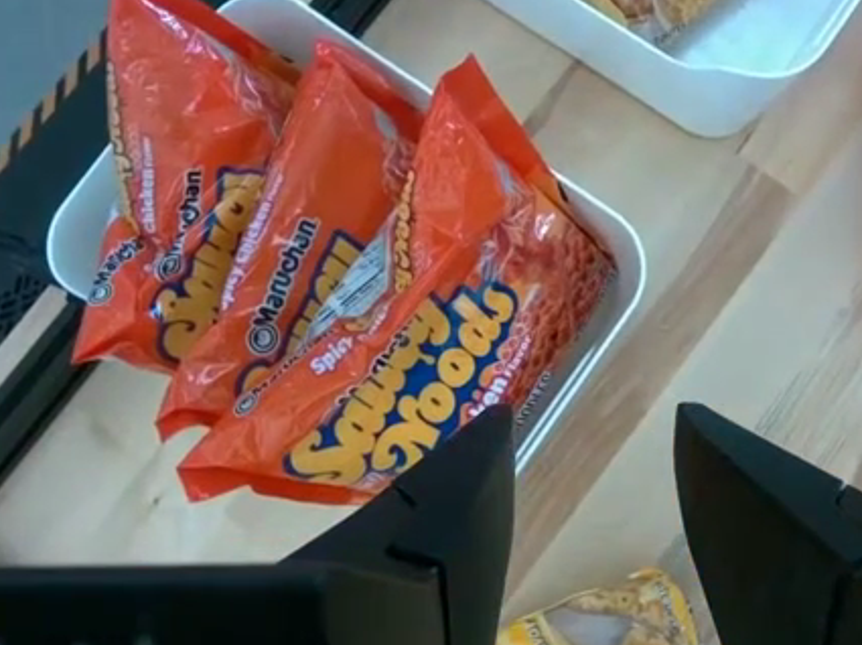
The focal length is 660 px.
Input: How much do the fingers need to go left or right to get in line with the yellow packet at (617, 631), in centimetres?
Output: 2.5 right
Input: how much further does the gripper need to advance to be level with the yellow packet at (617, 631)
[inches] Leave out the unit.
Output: 4.4
